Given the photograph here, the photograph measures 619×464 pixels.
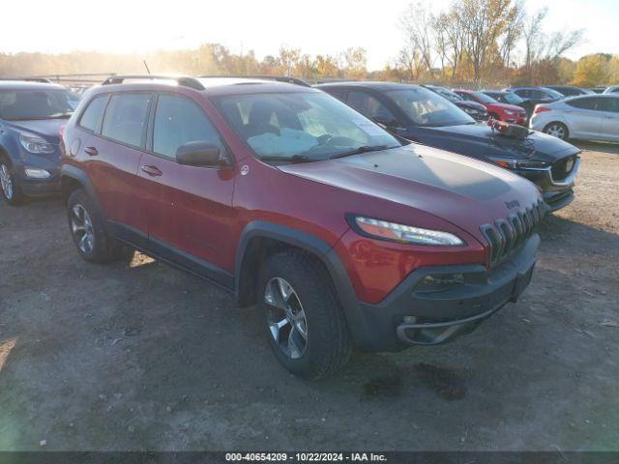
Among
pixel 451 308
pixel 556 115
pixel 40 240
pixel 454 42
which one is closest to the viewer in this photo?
pixel 451 308

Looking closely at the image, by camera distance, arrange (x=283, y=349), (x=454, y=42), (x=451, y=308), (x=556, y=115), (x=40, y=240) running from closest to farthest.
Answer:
(x=451, y=308)
(x=283, y=349)
(x=40, y=240)
(x=556, y=115)
(x=454, y=42)

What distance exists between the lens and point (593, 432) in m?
2.57

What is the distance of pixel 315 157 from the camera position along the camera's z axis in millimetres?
3258

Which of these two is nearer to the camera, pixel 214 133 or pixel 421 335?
pixel 421 335

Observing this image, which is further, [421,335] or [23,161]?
[23,161]

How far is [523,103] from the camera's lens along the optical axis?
2006 cm

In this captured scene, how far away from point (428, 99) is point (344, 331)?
499 cm

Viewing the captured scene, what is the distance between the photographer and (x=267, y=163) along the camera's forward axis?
302cm

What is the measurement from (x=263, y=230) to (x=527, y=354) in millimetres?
2000

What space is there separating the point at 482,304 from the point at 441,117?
4489 millimetres

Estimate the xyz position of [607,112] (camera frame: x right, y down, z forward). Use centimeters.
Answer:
(780, -312, 1263)

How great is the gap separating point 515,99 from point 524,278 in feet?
66.5

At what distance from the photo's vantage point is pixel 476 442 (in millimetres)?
2520

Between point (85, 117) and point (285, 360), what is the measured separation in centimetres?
326

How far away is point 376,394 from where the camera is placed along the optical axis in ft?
9.60

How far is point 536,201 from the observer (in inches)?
127

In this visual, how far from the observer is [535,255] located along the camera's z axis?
312 centimetres

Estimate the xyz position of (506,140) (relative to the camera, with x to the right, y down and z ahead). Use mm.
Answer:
(2338, -1086, 5738)

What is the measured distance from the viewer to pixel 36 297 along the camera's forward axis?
4.32 m

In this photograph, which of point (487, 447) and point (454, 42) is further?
point (454, 42)

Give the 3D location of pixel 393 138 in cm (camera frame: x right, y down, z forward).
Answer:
(69, -77, 400)

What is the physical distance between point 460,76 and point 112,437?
215 feet
